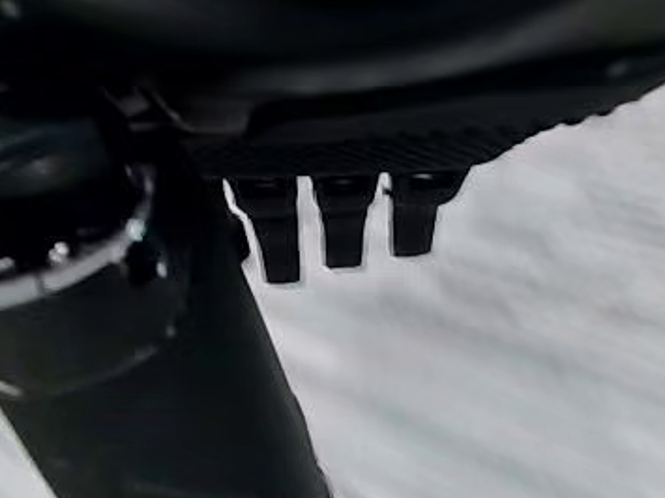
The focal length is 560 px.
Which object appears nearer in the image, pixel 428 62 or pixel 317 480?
pixel 428 62

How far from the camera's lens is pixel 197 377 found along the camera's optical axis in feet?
0.227

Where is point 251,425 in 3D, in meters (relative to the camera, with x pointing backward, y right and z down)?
(-0.076, -0.011, 0.024)

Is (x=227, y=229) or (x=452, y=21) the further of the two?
(x=227, y=229)

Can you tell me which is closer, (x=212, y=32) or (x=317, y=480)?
(x=212, y=32)

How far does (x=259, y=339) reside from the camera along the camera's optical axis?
3.13 inches

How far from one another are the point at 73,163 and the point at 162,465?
0.126ft

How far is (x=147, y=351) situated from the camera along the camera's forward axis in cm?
6.5

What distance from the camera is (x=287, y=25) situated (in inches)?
2.07

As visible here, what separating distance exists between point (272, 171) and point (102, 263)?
0.087 ft

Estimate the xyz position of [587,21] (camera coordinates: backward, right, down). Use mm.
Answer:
(-56, 23, -20)

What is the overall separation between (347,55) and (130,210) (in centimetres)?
2.8

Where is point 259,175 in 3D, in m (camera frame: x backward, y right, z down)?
(-0.077, -0.010, -0.010)

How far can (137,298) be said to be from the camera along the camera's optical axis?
0.062 m

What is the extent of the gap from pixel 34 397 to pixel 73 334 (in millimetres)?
11

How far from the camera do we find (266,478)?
0.254ft

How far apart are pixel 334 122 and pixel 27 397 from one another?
0.048 meters

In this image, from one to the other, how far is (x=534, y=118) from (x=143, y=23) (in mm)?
42

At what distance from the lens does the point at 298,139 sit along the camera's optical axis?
6.9 centimetres

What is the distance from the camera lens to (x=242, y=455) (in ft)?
0.244

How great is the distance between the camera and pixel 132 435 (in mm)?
67
